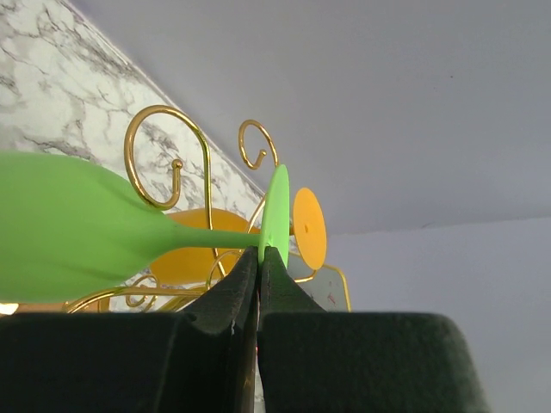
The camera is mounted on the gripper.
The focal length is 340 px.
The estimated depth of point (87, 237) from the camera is 14.7 centimeters.
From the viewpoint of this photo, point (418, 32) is 47.7 centimeters away.
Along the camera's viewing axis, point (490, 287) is 91.8 centimeters out.
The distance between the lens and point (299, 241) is 28.9 centimeters.
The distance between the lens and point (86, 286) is 15.3 centimeters.
